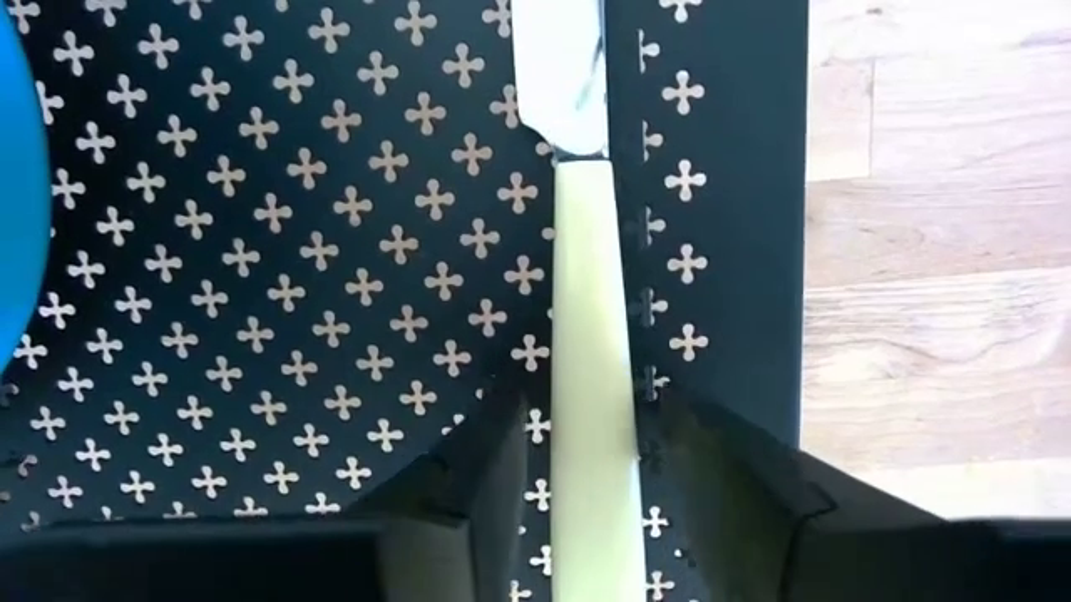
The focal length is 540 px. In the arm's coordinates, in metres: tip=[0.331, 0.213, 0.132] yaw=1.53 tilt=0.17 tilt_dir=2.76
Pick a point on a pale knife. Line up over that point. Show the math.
Pale knife: pixel (584, 285)
Spot straight below the gripper: (589, 401)
Error right in the image: about -0.002 m
Error up in the image: about 0.025 m
Image right, in the arm's axes = (cos(yaw), sin(yaw)) = (cos(1.53), sin(1.53)) = (0.041, 0.999)
Image up, in the arm's axes = (-sin(yaw), cos(yaw)) = (-0.999, 0.041)
Move = error right * image right + error up * image up = -0.002 * (0.041, 0.999) + 0.025 * (-0.999, 0.041) = (-0.025, -0.001) m
New position = tip + move = (0.331, 0.213) + (-0.025, -0.001) = (0.306, 0.212) m
Length of the move = sqrt((-0.025)^2 + (-0.001)^2) = 0.025 m
Lined up before the move (within 0.02 m)? 0.025 >= 0.02, so no
